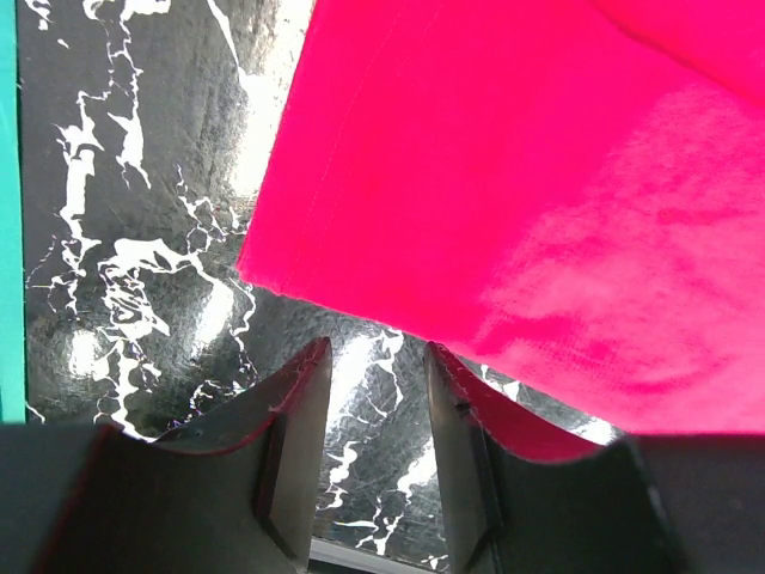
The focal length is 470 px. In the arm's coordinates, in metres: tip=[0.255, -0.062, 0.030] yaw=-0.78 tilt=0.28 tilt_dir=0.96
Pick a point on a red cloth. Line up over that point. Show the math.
Red cloth: at (521, 184)
Going straight down, the gripper lands at: (380, 329)
Offset right in the image ≈ 0.039 m
Offset up in the image ≈ 0.051 m
Image right, in the arm's axes = (cos(yaw), sin(yaw)) = (cos(-0.78), sin(-0.78)) = (0.711, -0.703)
Image up, in the arm's axes = (-sin(yaw), cos(yaw)) = (0.703, 0.711)
Move = offset right * image right + offset up * image up = 0.039 * (0.711, -0.703) + 0.051 * (0.703, 0.711) = (0.064, 0.009) m
Goal = tip + move = (0.255, -0.062) + (0.064, 0.009) = (0.319, -0.053) m
Length of the move = sqrt(0.064^2 + 0.009^2) = 0.065 m
Lined up before moving (within 0.02 m)? 0.065 >= 0.02, so no
